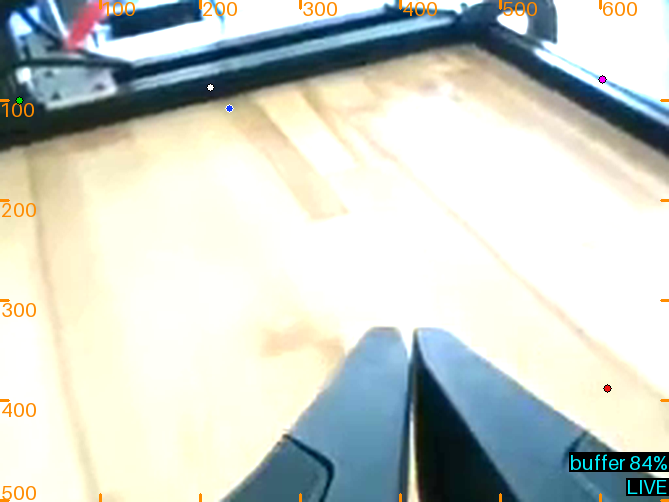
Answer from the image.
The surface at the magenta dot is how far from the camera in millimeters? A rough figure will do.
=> about 560 mm
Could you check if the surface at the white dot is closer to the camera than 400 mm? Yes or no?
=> no
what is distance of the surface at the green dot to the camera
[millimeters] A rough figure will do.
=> about 592 mm
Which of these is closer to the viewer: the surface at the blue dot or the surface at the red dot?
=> the surface at the red dot
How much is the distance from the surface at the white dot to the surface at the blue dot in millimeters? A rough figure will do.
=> about 27 mm
